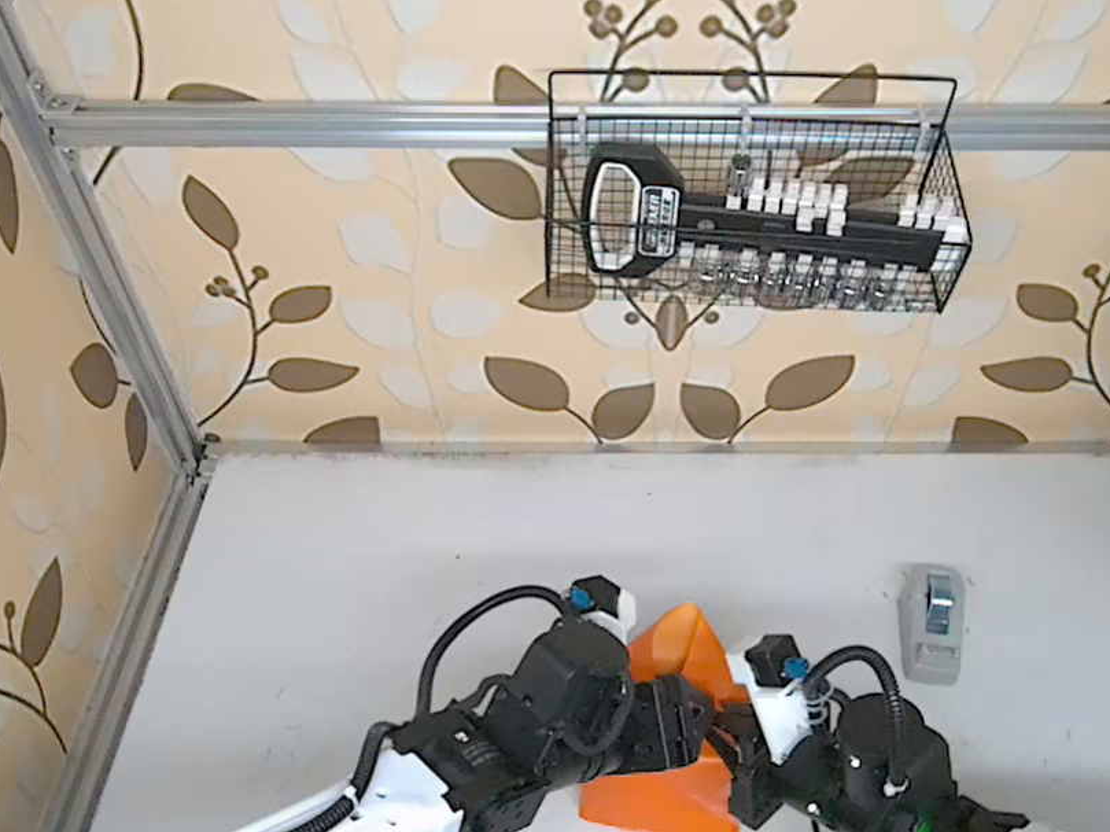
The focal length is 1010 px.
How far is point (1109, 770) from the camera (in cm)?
96.2
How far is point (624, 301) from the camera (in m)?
1.107
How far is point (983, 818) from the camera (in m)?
0.677
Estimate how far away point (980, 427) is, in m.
1.240
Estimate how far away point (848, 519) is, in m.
1.212
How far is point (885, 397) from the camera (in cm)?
120.0
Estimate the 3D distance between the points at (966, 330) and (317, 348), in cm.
73.0
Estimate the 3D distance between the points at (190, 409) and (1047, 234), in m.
0.994
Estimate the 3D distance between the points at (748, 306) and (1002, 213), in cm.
27.3
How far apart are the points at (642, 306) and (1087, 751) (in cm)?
64.2
